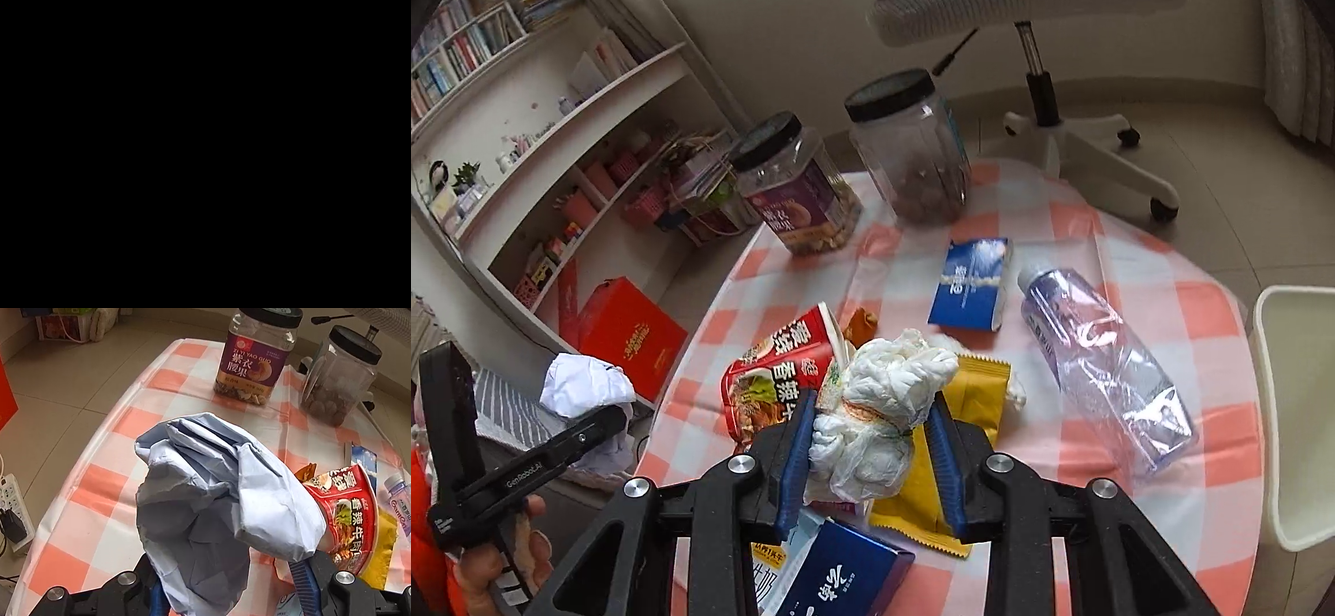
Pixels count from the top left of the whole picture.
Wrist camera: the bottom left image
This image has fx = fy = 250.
Between the checked table at <111, 508> and the crumpled pale blue paper ball at <217, 508>, the nearer to the camera turns out to be the crumpled pale blue paper ball.
Taking depth into account, the checked table at <111, 508> and the crumpled pale blue paper ball at <217, 508> are 21.0 centimeters apart.
A gripper closing on the crumpled pale blue paper ball at <217, 508> needs an opening of about 6.1 centimeters.
